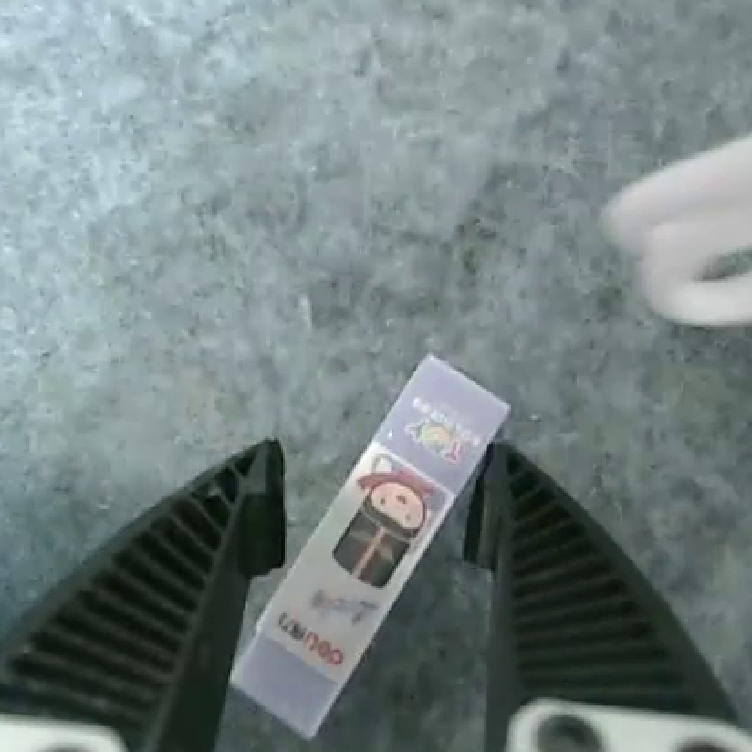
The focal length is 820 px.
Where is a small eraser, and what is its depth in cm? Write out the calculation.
Pixel: (327, 608)
Opposite edges: (266, 709), (468, 379)
Span in the image = √((468 - 266)² + (709 - 379)²) = 387 px
Actual span ≈ 6.2 cm
Distance from the camera = focal length × actual span / span in the image = 820 × 6.2 / 387 = 13.1 cm
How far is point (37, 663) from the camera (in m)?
0.085
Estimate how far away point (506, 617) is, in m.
0.093
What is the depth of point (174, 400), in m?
0.150
